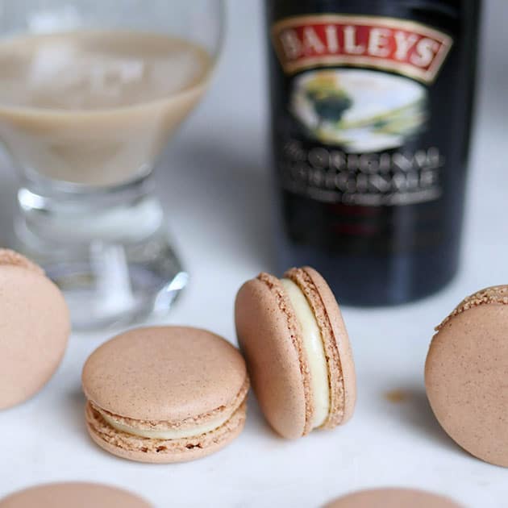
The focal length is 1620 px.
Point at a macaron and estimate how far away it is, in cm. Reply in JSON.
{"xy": [296, 351], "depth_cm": 44.3}
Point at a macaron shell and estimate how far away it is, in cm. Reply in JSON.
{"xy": [164, 375], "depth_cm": 45.3}
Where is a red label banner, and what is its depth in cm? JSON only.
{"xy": [360, 43], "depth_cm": 49.2}
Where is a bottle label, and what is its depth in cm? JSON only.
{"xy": [359, 108], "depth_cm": 50.1}
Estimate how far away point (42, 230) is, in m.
0.556
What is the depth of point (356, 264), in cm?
52.8
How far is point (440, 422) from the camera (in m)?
0.455
